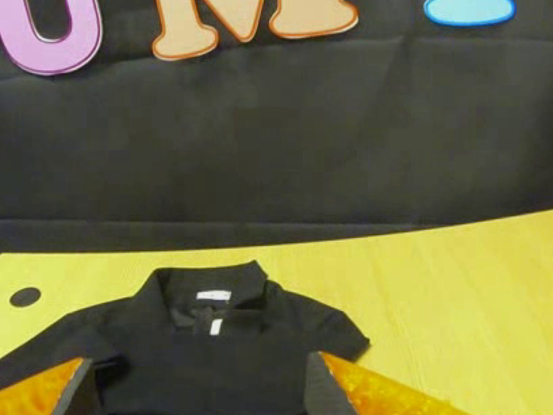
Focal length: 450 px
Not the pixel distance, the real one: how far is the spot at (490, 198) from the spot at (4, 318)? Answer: 0.811 meters
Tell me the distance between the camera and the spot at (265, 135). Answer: 0.741 meters
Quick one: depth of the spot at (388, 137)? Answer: 0.720 meters
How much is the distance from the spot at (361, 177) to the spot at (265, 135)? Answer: 0.182 meters
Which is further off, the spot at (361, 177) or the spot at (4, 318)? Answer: The spot at (361, 177)
